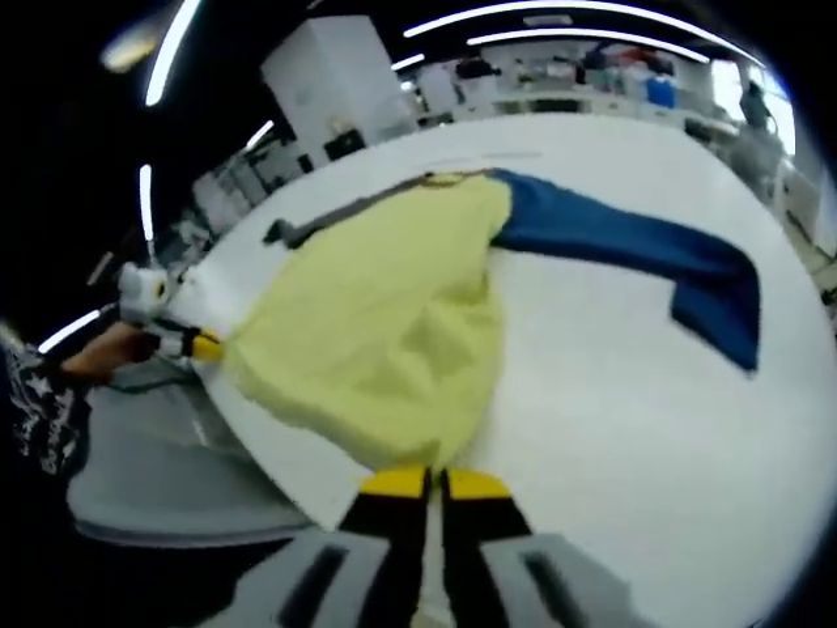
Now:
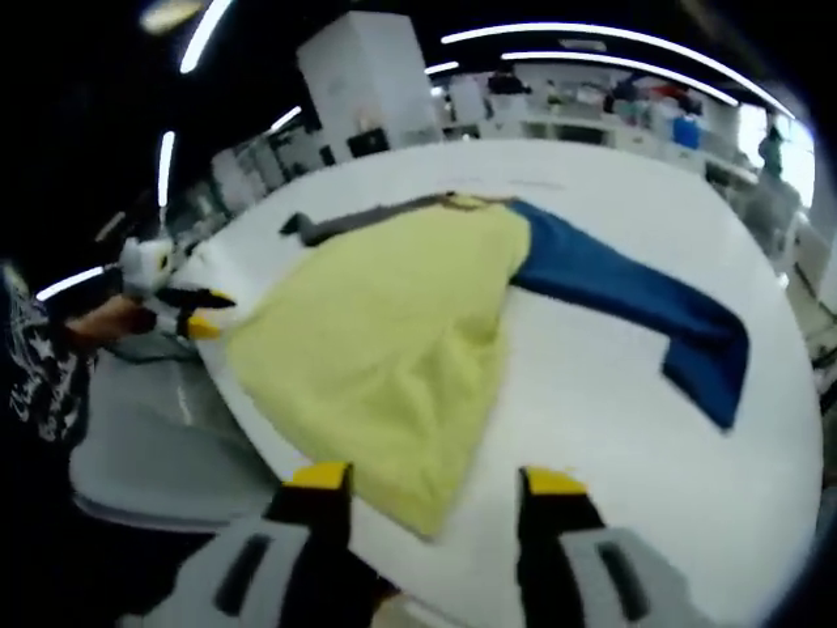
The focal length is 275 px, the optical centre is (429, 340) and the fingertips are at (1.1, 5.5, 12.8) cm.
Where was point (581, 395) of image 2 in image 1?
[586, 352]
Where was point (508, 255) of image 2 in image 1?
[488, 221]
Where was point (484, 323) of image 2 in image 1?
[469, 288]
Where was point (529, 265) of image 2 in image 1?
[511, 226]
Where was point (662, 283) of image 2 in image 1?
[656, 227]
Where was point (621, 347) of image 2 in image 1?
[624, 296]
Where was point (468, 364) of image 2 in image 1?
[462, 329]
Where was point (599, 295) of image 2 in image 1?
[591, 246]
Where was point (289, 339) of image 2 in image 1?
[279, 339]
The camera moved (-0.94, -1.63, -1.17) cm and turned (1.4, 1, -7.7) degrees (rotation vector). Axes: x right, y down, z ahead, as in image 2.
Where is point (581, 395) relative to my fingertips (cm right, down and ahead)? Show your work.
In image 1: (586, 352)
Lens distortion: too large to triangulate
Depth ~ 16.4 cm
Right of the camera ~ 10.3 cm
Down from the camera ~ 3.8 cm
Offset = (right, down, depth) - fingertips = (10.3, 3.8, 16.4) - (1.1, 5.5, 12.8) = (9.2, -1.7, 3.6) cm
Between the fingers? no
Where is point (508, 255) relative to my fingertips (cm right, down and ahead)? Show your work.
In image 1: (488, 221)
Lens distortion: too large to triangulate
Depth ~ 27.4 cm
Right of the camera ~ 8.4 cm
Down from the camera ~ -9.0 cm
Offset = (right, down, depth) - fingertips = (8.4, -9.0, 27.4) - (1.1, 5.5, 12.8) = (7.3, -14.5, 14.6) cm
Between the fingers? no
